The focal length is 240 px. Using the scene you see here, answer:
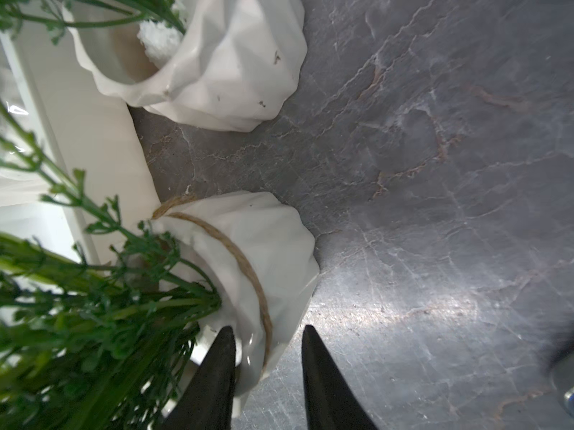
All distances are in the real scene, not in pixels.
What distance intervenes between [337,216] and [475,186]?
0.066 metres

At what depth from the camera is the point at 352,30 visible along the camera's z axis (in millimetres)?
127

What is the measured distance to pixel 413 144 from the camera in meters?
0.126

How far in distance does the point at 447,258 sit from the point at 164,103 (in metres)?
0.149

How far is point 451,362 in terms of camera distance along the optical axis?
13.6 cm

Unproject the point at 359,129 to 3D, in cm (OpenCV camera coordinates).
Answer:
(3.9, -4.4, 13.3)

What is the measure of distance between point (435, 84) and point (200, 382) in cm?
14.8

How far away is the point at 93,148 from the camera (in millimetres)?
144

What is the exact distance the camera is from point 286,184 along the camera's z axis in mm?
153

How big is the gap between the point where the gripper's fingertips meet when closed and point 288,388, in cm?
10.6

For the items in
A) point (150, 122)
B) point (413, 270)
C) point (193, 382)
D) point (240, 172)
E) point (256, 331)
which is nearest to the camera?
point (193, 382)

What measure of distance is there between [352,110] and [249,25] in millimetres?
68

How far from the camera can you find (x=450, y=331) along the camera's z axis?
133mm

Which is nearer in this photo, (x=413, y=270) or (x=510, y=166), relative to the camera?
(x=510, y=166)

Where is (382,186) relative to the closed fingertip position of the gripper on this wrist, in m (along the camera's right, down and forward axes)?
(0.057, -0.063, 0.038)

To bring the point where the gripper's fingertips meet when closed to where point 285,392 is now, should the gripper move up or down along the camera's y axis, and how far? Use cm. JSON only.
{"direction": "down", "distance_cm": 7.2}

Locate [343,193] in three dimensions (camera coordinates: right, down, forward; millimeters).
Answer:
(32, -12, 142)

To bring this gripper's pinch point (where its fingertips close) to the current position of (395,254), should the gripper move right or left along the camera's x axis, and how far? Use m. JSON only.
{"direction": "right", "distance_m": 0.065}

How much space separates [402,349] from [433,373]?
18 mm

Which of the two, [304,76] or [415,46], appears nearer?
[415,46]

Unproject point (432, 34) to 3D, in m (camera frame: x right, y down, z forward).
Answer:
(0.067, -0.079, 0.116)

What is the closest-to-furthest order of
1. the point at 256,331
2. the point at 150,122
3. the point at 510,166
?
the point at 256,331
the point at 510,166
the point at 150,122

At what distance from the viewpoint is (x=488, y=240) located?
0.398 ft

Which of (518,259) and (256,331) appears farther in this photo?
(518,259)

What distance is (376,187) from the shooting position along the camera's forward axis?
135 millimetres

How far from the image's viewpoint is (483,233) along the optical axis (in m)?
0.122
